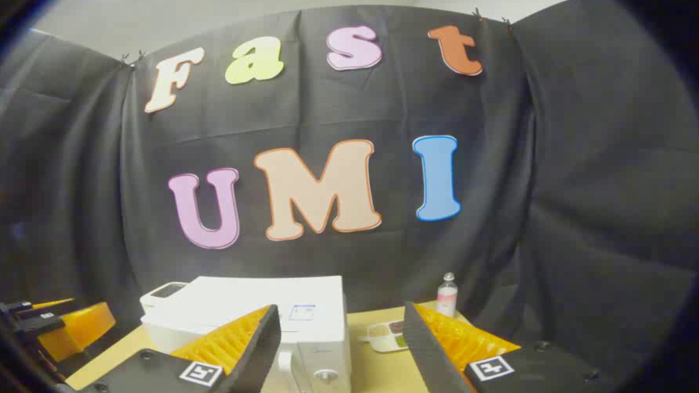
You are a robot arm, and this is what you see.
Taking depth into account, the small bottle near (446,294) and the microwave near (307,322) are 45 cm apart.
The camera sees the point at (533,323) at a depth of 67 cm.
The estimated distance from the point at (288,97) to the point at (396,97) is 35 cm.
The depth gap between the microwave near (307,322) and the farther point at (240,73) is 32 cm.
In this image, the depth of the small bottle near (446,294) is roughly 66 cm.
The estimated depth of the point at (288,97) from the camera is 75 cm.
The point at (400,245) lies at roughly 80 cm from the camera.
